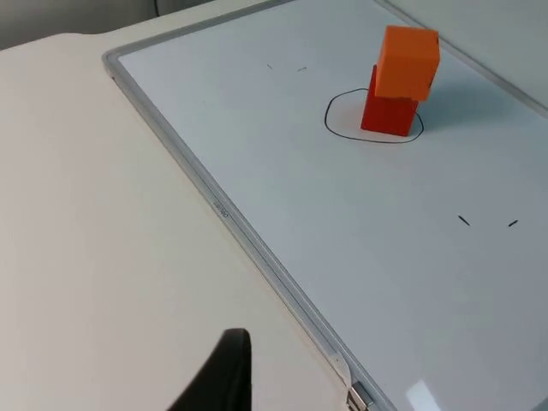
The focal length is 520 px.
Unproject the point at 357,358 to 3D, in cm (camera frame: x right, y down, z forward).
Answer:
(6.2, 11.1, 40.7)

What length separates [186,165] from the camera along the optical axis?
537 mm

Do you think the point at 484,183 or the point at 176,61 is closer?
the point at 484,183

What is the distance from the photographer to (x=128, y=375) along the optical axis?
39.7 cm

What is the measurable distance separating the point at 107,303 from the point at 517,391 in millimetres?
326

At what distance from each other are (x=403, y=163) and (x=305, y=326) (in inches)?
8.48

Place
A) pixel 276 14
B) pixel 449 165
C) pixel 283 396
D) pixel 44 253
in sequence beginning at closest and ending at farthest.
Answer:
pixel 283 396 < pixel 44 253 < pixel 449 165 < pixel 276 14

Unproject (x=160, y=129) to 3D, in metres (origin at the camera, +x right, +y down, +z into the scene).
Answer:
(-0.126, -0.092, 0.570)

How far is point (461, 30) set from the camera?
720 mm

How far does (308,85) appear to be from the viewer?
0.624m

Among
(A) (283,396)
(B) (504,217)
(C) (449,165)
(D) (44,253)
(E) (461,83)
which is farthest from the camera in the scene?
(E) (461,83)

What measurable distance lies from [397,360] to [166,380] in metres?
0.176

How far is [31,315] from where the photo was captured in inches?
16.80

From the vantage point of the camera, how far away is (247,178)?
525 mm

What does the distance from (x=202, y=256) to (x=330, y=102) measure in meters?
0.250

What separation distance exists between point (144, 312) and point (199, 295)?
4.6 centimetres

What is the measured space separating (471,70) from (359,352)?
1.360 ft

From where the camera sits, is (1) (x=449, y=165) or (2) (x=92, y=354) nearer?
(2) (x=92, y=354)

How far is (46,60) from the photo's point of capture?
651 millimetres

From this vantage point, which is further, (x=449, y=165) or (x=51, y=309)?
(x=449, y=165)

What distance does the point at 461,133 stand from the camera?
0.577 meters

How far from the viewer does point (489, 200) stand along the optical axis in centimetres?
51.4

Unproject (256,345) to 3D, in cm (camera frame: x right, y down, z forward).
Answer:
(-1.6, 10.3, 41.4)
